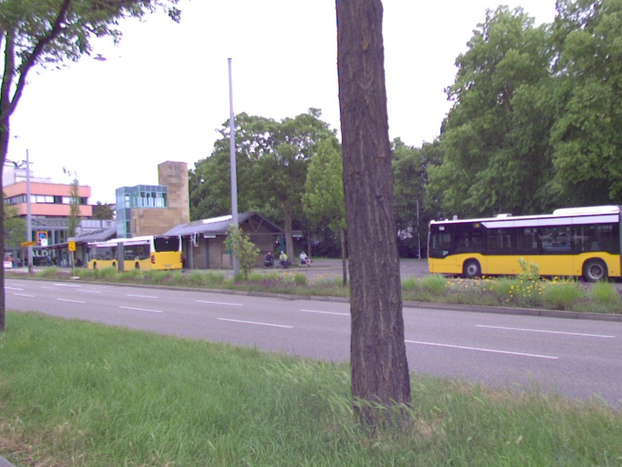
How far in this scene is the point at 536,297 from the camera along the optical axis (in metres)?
14.9

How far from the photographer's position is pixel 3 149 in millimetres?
10643

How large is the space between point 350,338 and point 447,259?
17.9 meters

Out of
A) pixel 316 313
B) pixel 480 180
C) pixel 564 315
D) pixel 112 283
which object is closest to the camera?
pixel 564 315

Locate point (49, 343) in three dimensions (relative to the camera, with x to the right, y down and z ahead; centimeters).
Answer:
(-404, 167, 895)

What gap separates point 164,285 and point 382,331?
20452 mm

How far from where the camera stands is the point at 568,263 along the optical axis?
22.7m

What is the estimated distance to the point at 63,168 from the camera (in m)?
43.7

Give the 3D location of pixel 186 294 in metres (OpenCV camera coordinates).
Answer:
(-5.66, 2.77, 26.10)

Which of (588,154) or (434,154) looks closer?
(588,154)

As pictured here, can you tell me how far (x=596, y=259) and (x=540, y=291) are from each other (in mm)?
8723

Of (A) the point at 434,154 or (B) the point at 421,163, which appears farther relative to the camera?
(B) the point at 421,163

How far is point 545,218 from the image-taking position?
76.4ft

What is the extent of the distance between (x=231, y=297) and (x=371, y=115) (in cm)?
2089

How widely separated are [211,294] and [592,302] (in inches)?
670

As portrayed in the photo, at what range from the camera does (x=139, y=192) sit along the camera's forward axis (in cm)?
6230

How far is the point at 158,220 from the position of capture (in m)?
63.1

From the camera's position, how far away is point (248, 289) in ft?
79.4

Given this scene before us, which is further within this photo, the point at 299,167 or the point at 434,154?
the point at 434,154

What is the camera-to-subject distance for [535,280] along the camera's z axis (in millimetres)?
15577

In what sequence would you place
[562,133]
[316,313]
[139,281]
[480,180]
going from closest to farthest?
[316,313], [562,133], [480,180], [139,281]

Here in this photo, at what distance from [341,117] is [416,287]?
50.7 ft

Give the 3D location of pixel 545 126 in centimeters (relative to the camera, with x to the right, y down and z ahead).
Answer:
(1200, -531, 2774)
